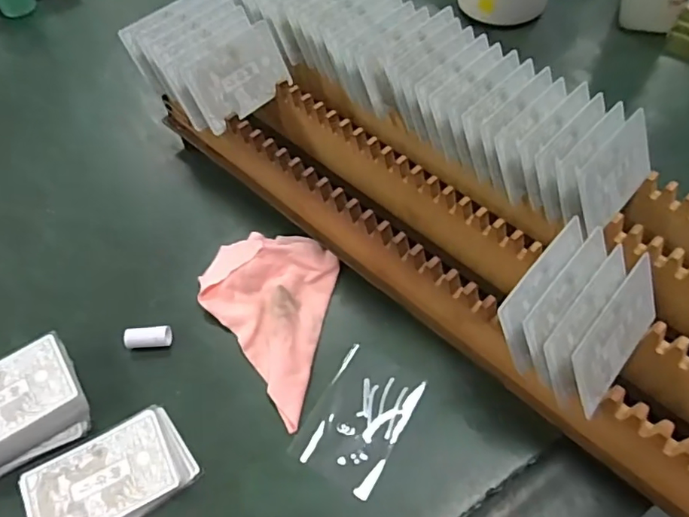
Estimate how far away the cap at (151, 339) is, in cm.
37.7
